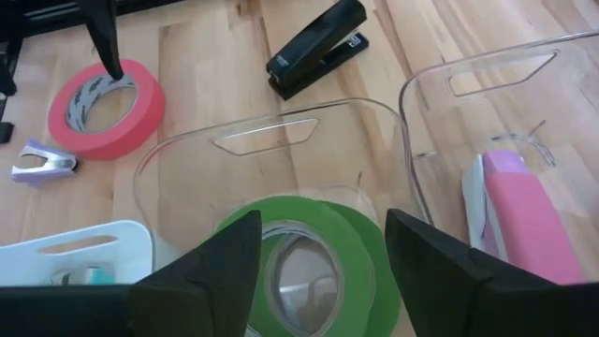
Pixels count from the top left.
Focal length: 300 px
1. What translation, sideways and vertical only, points the jaws at the green tape roll at <301, 255>?
A) left: 0.7 centimetres, up: 10.2 centimetres
B) left: 0.7 centimetres, down: 10.2 centimetres
B) left: 0.7 centimetres, down: 10.2 centimetres
2. Tell me how much farther the gripper must advance to line up with the green tape roll at <301, 255>.
A) 22.1 centimetres
B) 12.1 centimetres
C) 3.6 centimetres
D) 6.6 centimetres
B) 12.1 centimetres
3. Looking at this frame, how far are the fingertips from the pink stapler at <524, 214>?
A) 71.7 centimetres
B) 16.5 centimetres
C) 149.4 centimetres
D) 34.4 centimetres
B) 16.5 centimetres
